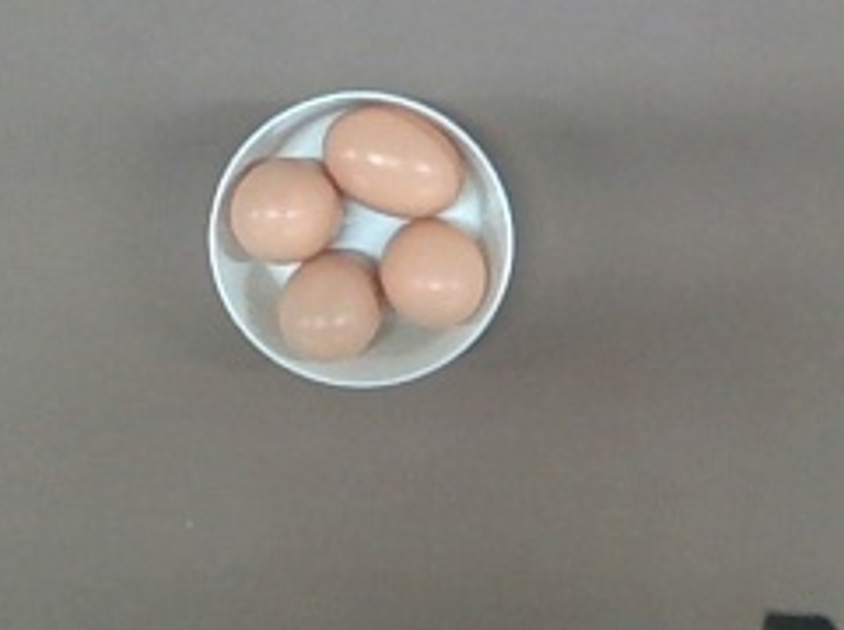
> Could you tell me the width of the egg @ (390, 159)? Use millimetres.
57 mm
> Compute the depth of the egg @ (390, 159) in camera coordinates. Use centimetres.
52.9 cm
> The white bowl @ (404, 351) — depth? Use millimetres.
554 mm
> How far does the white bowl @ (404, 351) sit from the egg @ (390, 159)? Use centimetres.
8.3 cm
